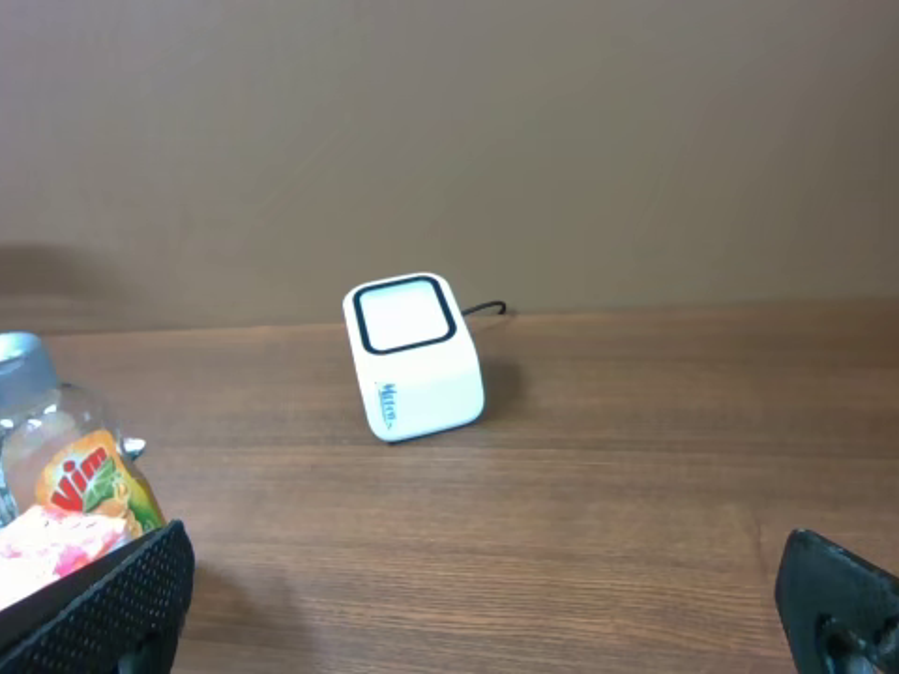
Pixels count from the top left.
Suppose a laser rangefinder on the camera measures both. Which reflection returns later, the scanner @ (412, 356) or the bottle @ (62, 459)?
the scanner
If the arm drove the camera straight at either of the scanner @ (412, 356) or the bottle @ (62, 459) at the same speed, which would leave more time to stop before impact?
the scanner
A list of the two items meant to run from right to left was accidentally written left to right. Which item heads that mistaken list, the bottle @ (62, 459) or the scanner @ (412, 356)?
the bottle
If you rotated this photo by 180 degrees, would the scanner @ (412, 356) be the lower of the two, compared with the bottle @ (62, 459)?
yes
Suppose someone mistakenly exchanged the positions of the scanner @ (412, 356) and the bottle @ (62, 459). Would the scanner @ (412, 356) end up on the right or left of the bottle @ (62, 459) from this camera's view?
left
